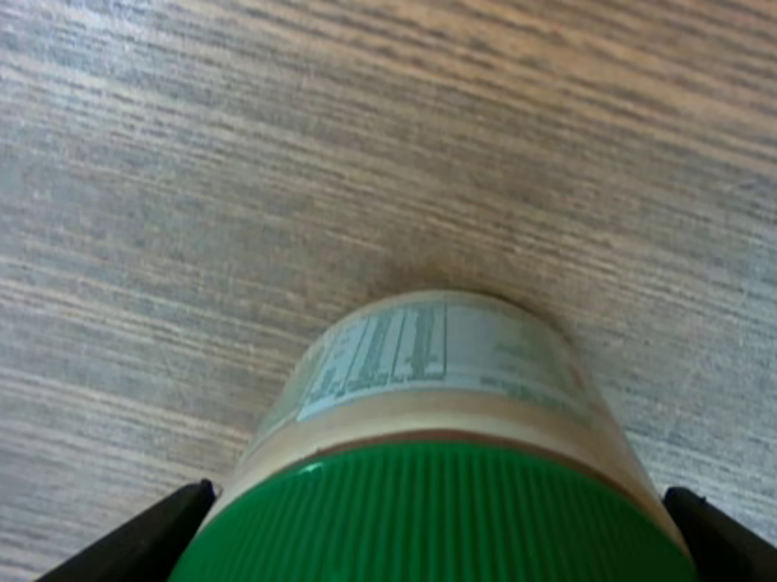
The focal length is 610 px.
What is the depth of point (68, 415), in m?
0.132
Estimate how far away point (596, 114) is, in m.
0.113
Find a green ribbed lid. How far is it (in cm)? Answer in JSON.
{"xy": [428, 534], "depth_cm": 5.8}
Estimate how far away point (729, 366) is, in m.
0.127
